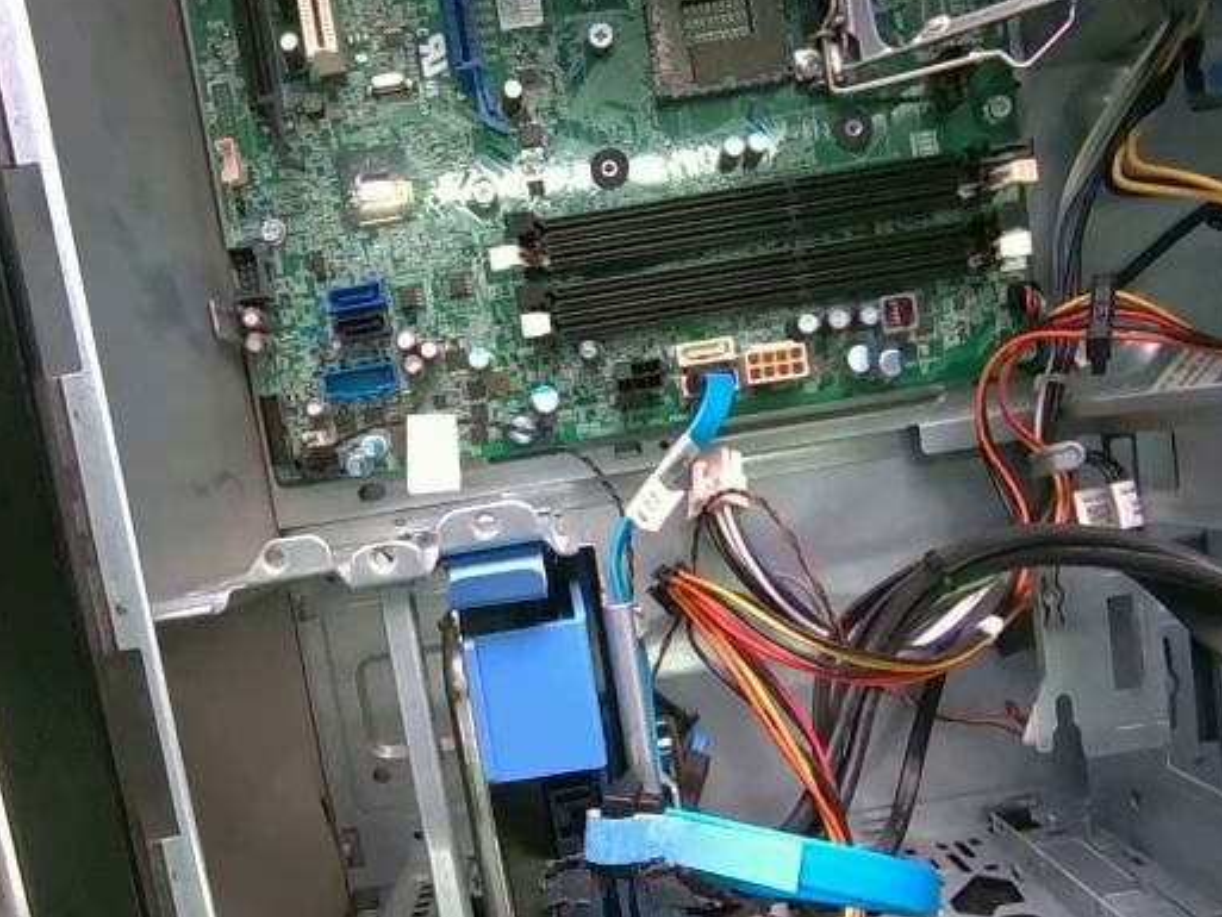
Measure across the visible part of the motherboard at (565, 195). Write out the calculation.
Actual span ≈ 25.4 cm
Edge pixels: (225, 238), (1019, 138)
Apparent span = √((1019 − 225)² + (238 − 138)²) = 800 px
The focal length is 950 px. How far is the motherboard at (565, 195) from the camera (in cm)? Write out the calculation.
Depth = focal length × actual span ÷ apparent span = 950 × 25.4 ÷ 800 = 30.2 cm
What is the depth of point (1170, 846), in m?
0.277
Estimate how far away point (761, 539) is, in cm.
31.7
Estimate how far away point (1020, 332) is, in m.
0.278
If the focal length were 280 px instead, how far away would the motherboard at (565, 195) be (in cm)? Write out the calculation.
Depth = focal length × actual span ÷ apparent span = 280 × 25.4 ÷ 800 = 8.9 cm
